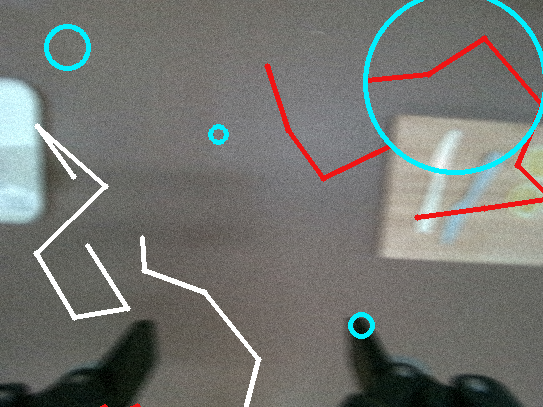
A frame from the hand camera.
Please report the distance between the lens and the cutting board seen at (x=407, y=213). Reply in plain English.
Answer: The camera is 0.545m from the cutting board seen at (x=407, y=213).
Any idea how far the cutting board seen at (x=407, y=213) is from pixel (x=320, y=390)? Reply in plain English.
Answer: That's roughly 0.363m.
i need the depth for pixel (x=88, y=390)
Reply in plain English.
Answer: Somewhere near 0.097m.
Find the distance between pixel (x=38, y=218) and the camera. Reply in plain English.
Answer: I'd say 0.540m.
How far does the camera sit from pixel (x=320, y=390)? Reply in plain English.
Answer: Estimated at 0.605m.
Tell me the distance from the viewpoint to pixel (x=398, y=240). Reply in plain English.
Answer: Depth: 0.553m.
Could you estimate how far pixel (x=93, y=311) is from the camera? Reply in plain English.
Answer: 0.567m or so.
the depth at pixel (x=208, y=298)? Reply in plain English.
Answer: Maybe 0.571m.
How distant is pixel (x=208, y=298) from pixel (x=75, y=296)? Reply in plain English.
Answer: Somewhere around 0.228m.
